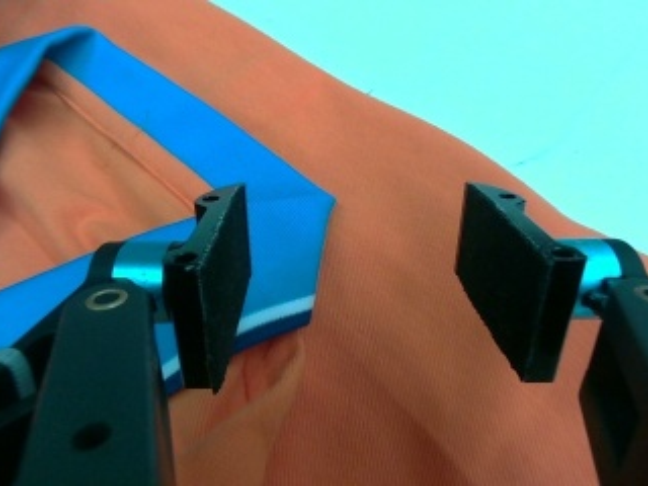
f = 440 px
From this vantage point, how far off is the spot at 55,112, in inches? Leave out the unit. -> 7.3
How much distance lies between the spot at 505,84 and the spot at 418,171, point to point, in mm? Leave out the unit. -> 64
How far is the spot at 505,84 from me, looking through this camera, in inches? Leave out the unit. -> 7.4
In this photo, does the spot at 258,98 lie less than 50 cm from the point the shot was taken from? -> Yes
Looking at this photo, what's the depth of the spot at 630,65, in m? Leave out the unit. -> 0.185
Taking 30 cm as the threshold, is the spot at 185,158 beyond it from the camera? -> No
